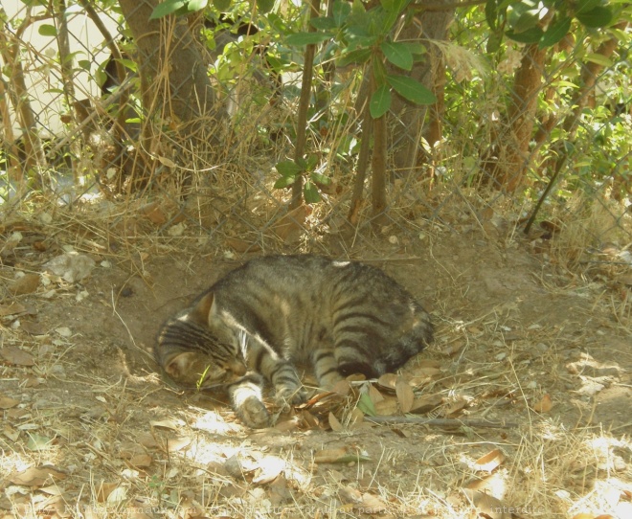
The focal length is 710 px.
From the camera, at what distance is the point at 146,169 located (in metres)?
4.96

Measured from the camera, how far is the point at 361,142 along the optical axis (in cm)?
479

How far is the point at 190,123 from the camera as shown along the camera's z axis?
4777mm

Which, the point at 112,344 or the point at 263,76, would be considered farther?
the point at 263,76

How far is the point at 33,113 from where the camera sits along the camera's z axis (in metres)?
4.93

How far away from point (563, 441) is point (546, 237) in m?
2.43

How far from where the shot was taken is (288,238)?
5.21 m

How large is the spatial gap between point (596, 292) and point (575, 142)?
1.69 metres

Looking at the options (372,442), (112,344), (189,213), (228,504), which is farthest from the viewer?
(189,213)

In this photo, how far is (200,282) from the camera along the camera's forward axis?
16.3ft

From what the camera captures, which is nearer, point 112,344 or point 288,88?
point 112,344

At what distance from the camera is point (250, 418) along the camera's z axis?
3887mm

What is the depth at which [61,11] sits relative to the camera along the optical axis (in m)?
5.06

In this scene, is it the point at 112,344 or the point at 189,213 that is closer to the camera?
the point at 112,344

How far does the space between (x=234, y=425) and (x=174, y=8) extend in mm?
2239

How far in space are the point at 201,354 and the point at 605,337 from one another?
7.86 feet

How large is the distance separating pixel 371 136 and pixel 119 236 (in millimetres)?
1847

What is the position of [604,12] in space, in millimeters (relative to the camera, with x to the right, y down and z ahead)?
(1352, -1155, 3326)

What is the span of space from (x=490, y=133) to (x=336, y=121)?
130 centimetres

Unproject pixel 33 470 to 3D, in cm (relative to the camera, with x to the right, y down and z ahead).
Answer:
(-112, 83, 281)

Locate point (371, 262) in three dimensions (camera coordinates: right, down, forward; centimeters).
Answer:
(39, 2, 509)

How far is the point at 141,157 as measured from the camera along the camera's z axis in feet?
16.5

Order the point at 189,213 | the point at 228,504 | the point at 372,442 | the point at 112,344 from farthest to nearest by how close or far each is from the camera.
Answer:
the point at 189,213 → the point at 112,344 → the point at 372,442 → the point at 228,504
